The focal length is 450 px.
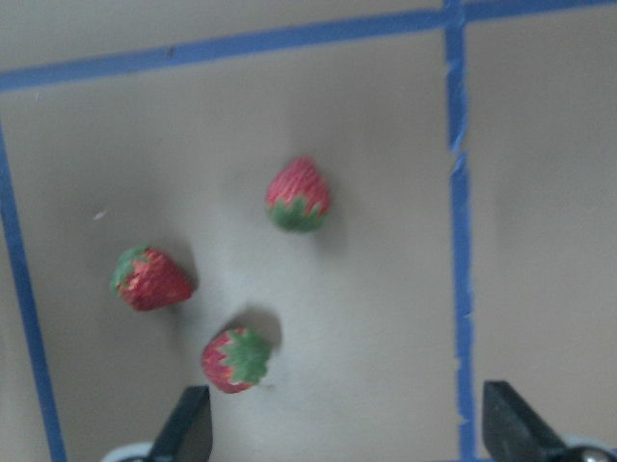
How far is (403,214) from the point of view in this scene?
0.751 ft

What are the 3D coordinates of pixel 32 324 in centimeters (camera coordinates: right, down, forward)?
(-15.6, 5.2, 25.0)

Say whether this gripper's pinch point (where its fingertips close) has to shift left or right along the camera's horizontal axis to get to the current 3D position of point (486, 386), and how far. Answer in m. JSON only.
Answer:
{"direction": "right", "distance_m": 0.044}

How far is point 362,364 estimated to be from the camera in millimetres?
243

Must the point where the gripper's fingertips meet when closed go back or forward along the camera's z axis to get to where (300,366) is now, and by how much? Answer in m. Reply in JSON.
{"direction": "forward", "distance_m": 0.085}

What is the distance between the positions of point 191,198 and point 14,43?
0.387 feet

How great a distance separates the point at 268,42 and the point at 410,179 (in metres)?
0.10

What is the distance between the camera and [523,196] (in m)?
0.22

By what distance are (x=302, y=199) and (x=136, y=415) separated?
16.3 centimetres

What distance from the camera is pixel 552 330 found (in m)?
0.23

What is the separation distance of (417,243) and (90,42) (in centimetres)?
19.4

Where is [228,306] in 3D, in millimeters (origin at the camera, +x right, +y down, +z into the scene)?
(-44, 40, 243)

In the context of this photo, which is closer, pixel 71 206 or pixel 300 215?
pixel 300 215

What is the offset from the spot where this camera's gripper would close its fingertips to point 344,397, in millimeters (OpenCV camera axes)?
(7, 33, 87)

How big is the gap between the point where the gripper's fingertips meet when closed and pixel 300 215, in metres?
0.08

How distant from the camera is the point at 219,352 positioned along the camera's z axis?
0.22 meters

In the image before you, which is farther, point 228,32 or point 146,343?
point 146,343

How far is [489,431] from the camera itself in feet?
0.46

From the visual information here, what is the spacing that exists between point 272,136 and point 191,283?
0.09 meters

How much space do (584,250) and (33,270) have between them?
0.29 m

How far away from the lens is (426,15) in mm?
213

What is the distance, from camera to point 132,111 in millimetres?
228

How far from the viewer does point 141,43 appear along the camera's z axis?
0.728 feet

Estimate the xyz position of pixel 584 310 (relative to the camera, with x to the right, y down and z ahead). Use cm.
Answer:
(14.3, 4.1, 23.2)
